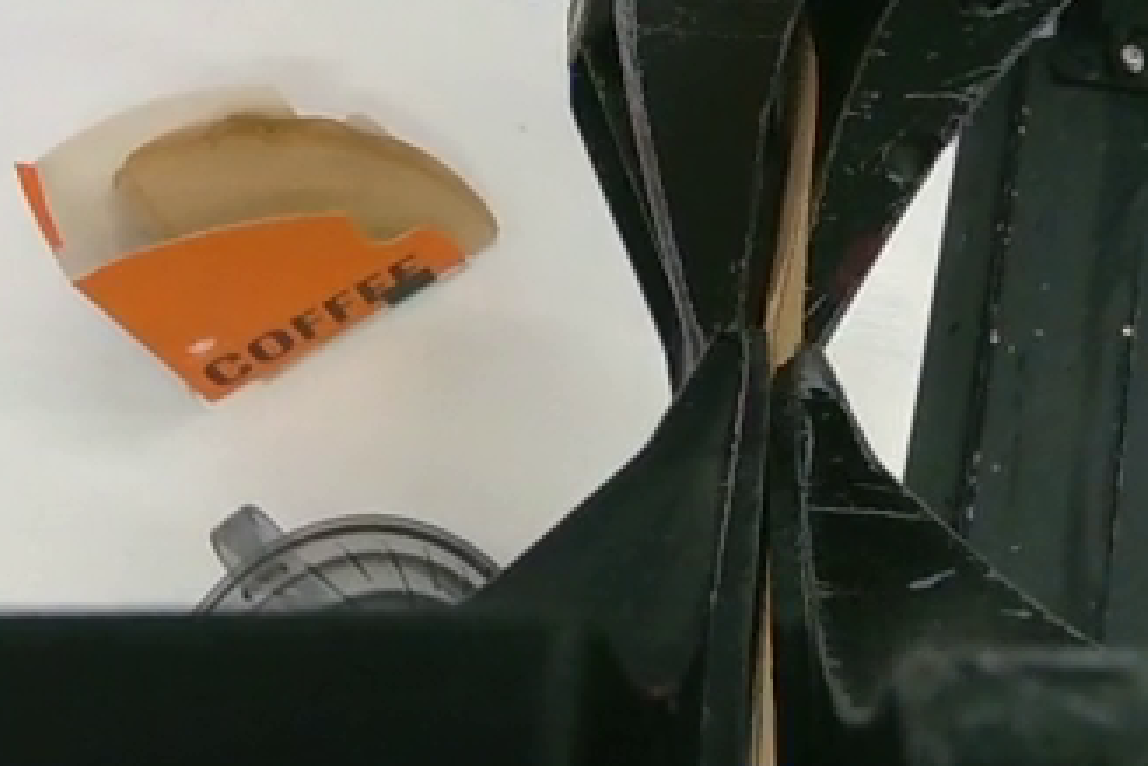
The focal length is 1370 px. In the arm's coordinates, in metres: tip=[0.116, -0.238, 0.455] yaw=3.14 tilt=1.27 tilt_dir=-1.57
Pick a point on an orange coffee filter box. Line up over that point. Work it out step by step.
Orange coffee filter box: at (267, 257)
Where the gripper would land: (793, 674)
Error right in the picture ≈ -0.201 m
Error up in the picture ≈ 0.146 m
Picture right, in the arm's axes = (cos(yaw), sin(yaw)) = (cos(3.14), sin(3.14)) = (-1.000, 0.002)
Picture up, in the arm's axes = (-sin(yaw), cos(yaw)) = (-0.002, -1.000)
Move = error right * picture right + error up * picture up = -0.201 * (-1.000, 0.002) + 0.146 * (-0.002, -1.000) = (0.201, -0.146) m
Target = tip + move = (0.116, -0.238) + (0.201, -0.146) = (0.317, -0.384) m
Distance to move = sqrt(0.201^2 + (-0.146)^2) = 0.248 m
Lined up to begin with (within 0.02 m)? 0.248 >= 0.02, so no
